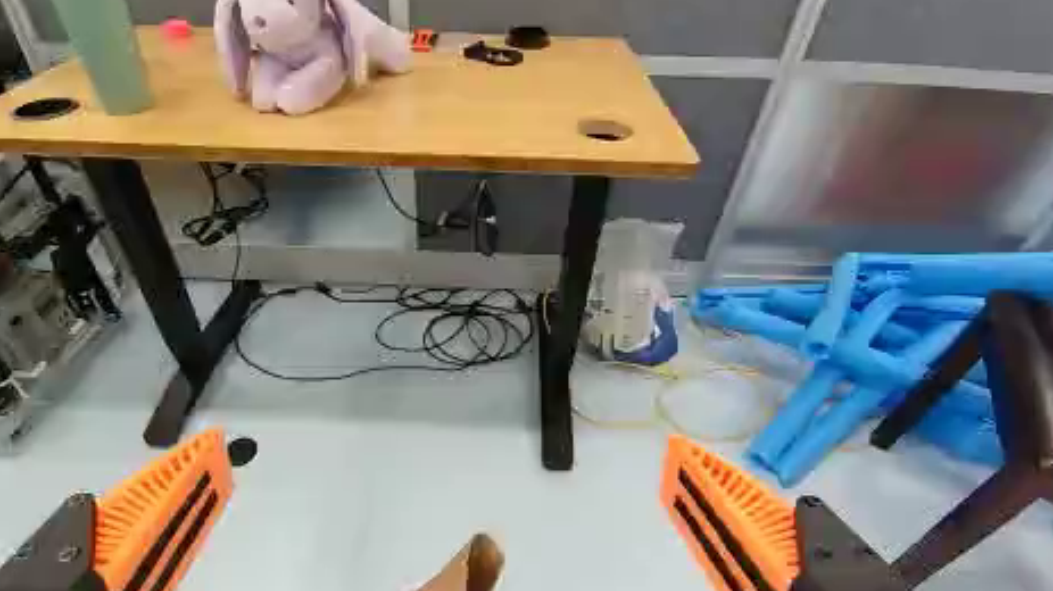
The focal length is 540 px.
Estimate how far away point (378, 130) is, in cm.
75.8
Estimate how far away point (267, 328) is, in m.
1.515
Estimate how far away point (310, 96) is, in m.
0.793
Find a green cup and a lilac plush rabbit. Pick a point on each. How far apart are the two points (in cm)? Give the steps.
Green cup: at (105, 39), depth ≈ 72.7 cm
Lilac plush rabbit: at (292, 35), depth ≈ 74.2 cm
Gap across the image ≈ 24.9 cm
Depth gap = 74.2 - 72.7 = 1.5 cm
Straight-line distance = sqrt(gap across the image^2 + depth gap^2) = sqrt(24.9^2 + 1.5^2) = 24.9 cm
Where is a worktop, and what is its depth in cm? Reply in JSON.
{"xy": [455, 139], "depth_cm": 74.2}
